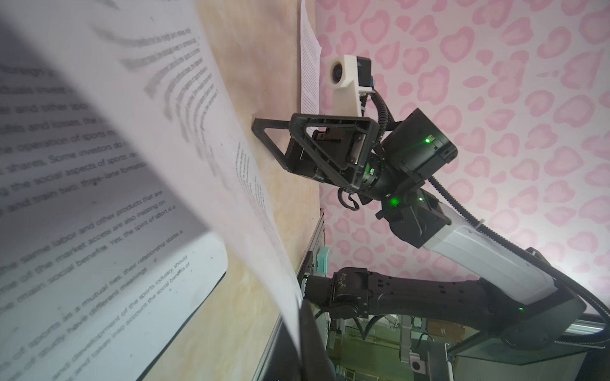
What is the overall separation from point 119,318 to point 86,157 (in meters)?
0.08

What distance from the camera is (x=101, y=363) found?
0.11 metres

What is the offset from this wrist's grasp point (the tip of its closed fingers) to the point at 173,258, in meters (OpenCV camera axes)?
(-0.089, -0.004, 0.058)

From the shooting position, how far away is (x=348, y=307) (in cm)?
39.8

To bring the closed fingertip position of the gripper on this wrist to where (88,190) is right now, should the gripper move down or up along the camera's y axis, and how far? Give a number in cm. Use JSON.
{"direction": "up", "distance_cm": 5.0}

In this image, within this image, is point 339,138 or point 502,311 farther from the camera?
point 502,311

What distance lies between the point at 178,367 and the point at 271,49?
344mm

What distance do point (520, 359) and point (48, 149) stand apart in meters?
0.57

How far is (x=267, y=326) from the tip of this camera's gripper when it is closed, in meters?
0.27

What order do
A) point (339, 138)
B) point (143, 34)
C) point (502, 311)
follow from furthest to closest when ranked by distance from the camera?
point (502, 311), point (339, 138), point (143, 34)

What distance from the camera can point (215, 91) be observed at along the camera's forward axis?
189 millimetres

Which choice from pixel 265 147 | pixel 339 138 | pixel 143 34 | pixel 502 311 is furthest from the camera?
pixel 502 311

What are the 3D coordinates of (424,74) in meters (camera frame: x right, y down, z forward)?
(0.331, -0.281, 0.563)

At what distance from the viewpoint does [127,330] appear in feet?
0.40

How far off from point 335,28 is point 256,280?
62.4cm

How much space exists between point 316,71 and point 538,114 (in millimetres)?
560

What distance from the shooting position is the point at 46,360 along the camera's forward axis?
9.1 cm

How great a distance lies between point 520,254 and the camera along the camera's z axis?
30.2 centimetres

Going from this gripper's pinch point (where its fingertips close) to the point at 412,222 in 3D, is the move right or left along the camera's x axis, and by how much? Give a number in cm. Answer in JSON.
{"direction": "right", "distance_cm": 15.5}

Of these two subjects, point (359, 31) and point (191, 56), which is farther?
point (359, 31)

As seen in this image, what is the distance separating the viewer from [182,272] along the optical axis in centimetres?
16.1

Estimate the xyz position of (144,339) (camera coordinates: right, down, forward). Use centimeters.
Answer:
(-9.7, 8.8, 13.3)

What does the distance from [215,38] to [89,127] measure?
13.1 centimetres

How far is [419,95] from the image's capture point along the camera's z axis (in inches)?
22.81

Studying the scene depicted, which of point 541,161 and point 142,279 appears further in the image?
point 541,161

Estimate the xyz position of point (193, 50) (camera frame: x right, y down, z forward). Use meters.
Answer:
(-0.080, -0.099, 0.163)

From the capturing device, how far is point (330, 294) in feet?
1.41
